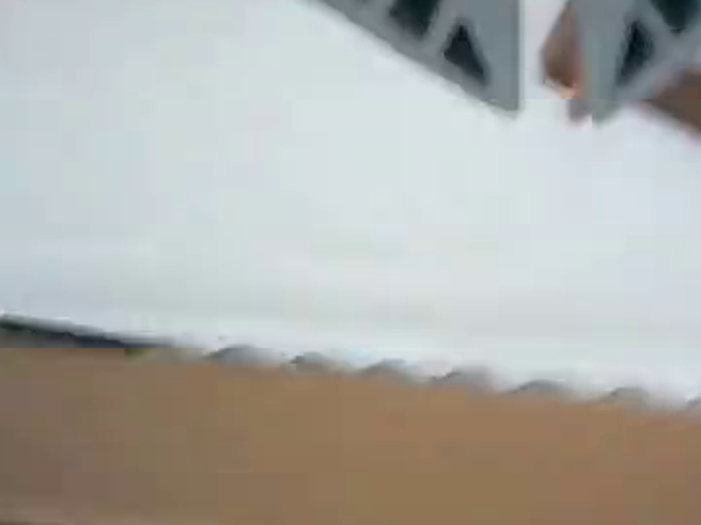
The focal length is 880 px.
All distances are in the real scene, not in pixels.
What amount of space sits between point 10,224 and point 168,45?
5.5cm

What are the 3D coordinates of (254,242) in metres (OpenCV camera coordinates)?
(-0.017, -0.004, 0.152)

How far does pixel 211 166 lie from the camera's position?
0.475ft

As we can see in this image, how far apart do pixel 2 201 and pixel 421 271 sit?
79 mm

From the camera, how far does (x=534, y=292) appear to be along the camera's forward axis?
14.3 cm

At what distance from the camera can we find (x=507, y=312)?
0.483 ft

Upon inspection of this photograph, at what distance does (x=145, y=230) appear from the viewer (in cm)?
15.7

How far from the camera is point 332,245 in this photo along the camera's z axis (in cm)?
14.8

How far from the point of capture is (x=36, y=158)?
0.153 meters

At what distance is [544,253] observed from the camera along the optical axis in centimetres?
13.8

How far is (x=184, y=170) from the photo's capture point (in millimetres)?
147

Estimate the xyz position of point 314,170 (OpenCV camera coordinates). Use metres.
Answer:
(-0.006, -0.015, 0.140)

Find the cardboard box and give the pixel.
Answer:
[437, 483]

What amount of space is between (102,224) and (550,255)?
0.257ft
